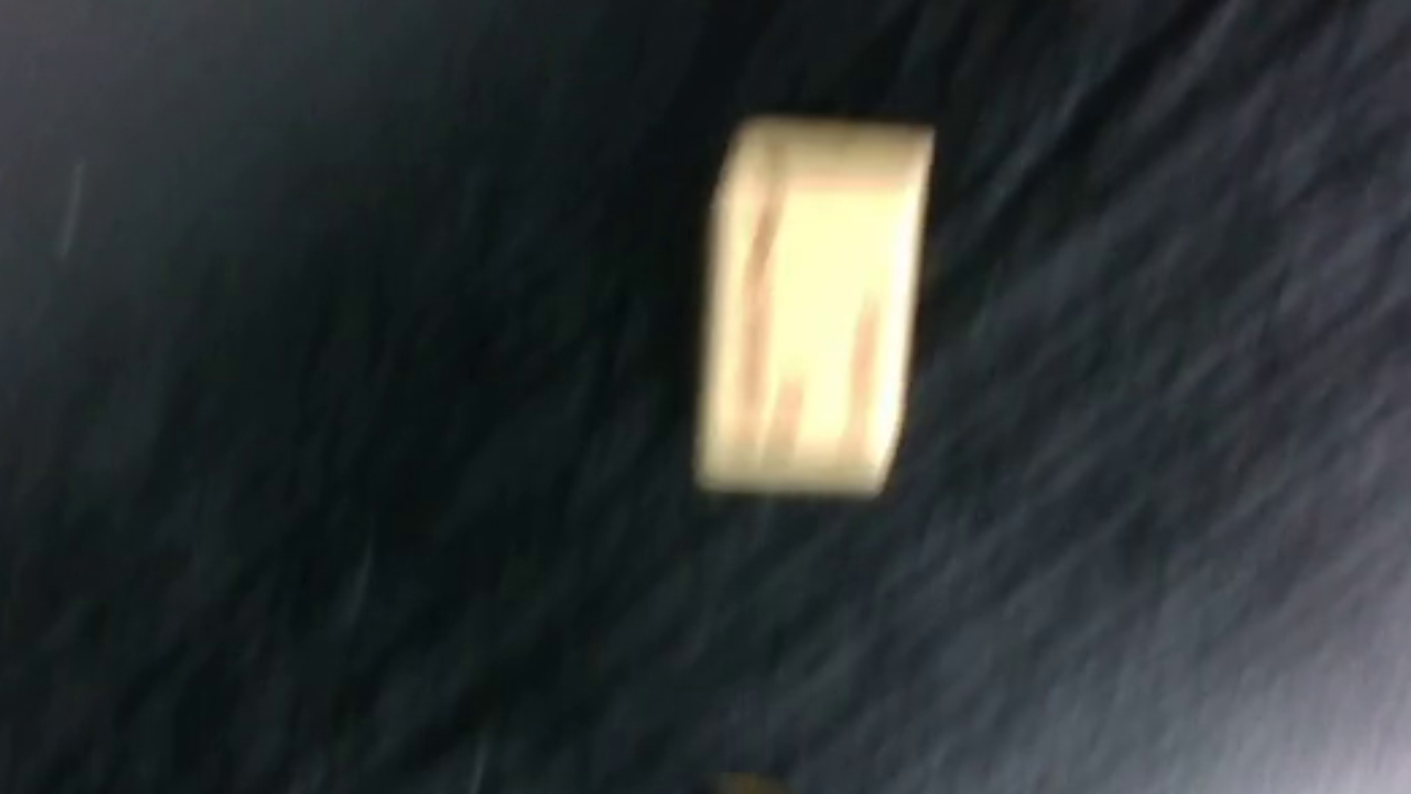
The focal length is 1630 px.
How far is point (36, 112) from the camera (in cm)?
20.0
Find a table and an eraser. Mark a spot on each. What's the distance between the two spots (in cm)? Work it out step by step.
Table: at (166, 497), depth ~ 20.3 cm
Eraser: at (816, 307), depth ~ 18.9 cm
Offset across the image ~ 8.1 cm
Depth offset = 20.3 - 18.9 = 1.4 cm
Straight-line distance = sqrt(offset across the image**2 + depth offset**2) = sqrt(8.1**2 + 1.4**2) = 8.2 cm
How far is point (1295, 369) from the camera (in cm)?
19.4
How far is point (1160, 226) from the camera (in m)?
0.193
